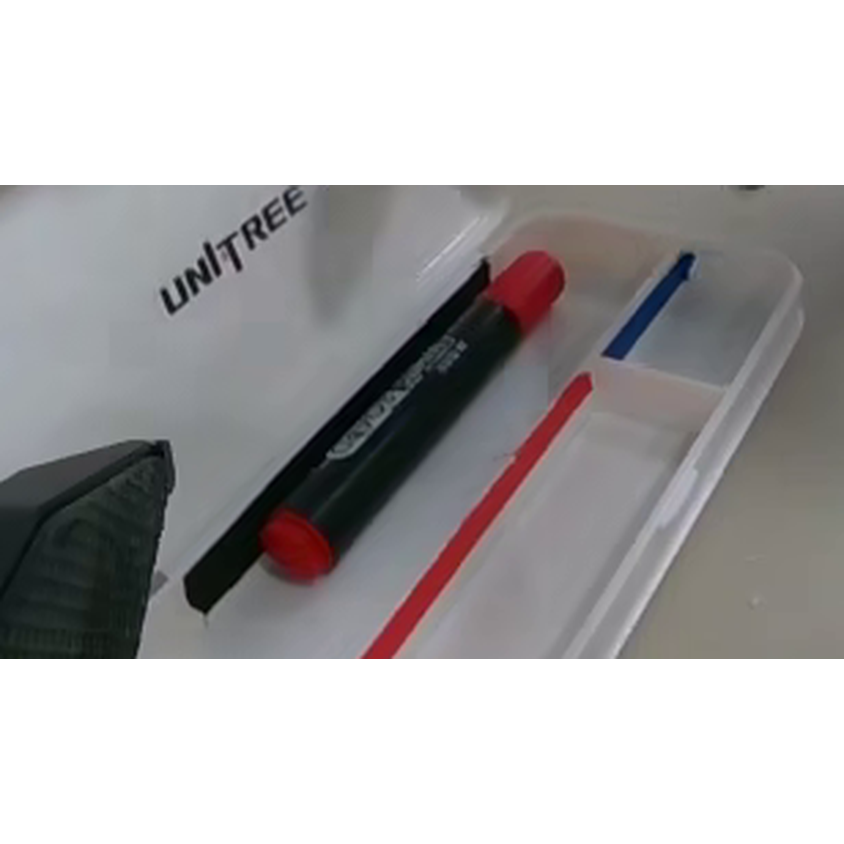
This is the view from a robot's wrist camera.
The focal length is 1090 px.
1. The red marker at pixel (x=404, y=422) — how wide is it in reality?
approx. 0.018 m
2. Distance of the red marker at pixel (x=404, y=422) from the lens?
approx. 0.259 m
